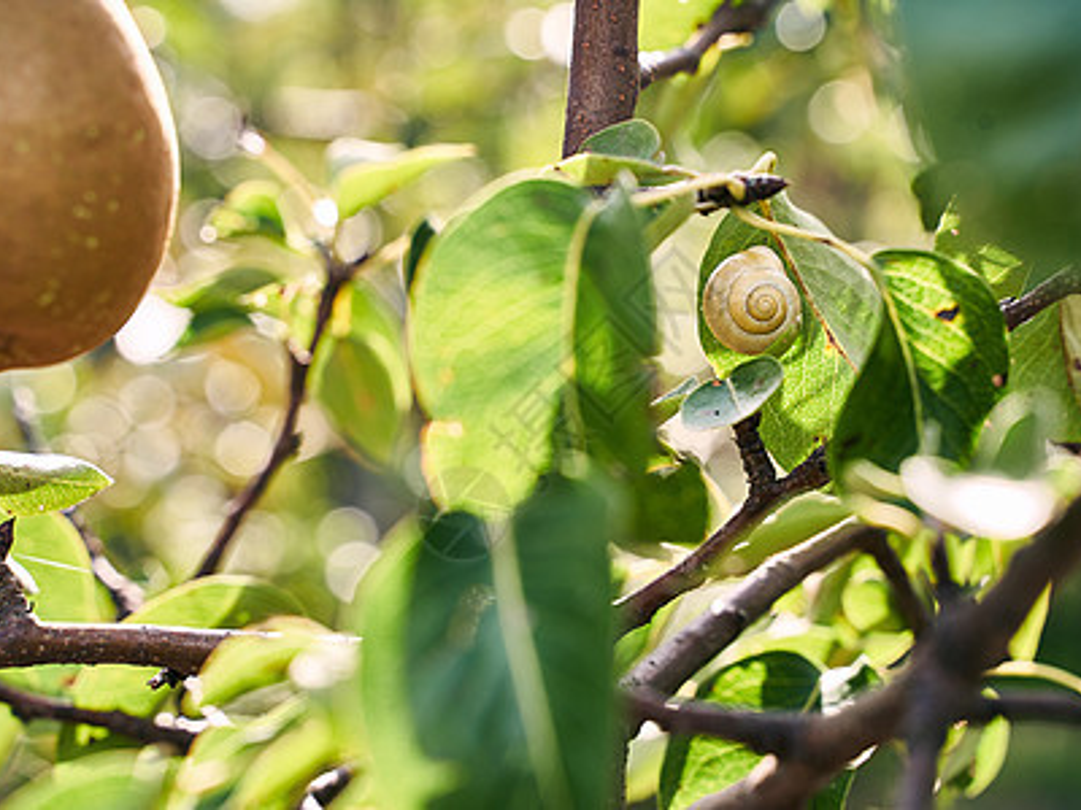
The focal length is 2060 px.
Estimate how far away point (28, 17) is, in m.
0.35
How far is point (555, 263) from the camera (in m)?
0.34
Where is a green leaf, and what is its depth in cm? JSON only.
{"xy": [531, 341], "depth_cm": 33.5}
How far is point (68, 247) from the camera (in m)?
0.36
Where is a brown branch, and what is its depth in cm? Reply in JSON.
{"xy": [287, 419], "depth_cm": 55.0}
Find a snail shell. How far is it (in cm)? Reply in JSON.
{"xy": [752, 303], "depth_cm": 38.8}
